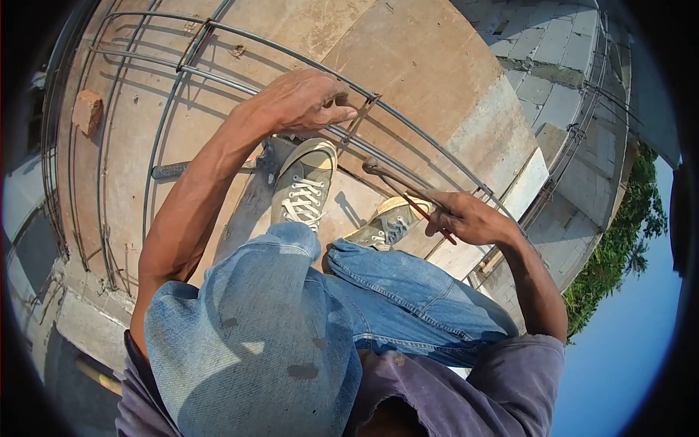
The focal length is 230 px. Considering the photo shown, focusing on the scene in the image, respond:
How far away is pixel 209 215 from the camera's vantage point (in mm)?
211

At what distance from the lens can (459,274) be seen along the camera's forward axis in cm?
75.9

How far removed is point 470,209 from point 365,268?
0.242m

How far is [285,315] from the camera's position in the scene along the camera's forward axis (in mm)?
106

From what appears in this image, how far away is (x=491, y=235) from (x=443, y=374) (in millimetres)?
186

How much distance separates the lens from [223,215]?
44.4 centimetres

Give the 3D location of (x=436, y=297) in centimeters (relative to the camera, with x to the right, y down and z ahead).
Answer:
(16.0, 13.6, 36.0)

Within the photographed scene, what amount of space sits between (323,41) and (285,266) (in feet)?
1.186

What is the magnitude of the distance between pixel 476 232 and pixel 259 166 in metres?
0.376

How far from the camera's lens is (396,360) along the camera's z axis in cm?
23.1

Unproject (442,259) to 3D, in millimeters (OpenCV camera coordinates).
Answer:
(323, 131, 700)

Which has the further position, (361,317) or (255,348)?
(361,317)

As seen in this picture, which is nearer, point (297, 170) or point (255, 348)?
point (255, 348)

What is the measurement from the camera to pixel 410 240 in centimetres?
60.2

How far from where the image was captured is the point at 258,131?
0.203 m

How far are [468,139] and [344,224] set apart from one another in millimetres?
368

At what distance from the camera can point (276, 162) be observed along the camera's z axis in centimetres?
39.3

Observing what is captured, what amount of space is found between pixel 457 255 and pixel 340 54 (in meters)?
0.687

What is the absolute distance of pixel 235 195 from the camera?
42.6 cm

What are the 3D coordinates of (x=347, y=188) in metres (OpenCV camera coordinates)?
(0.001, -0.069, 0.472)
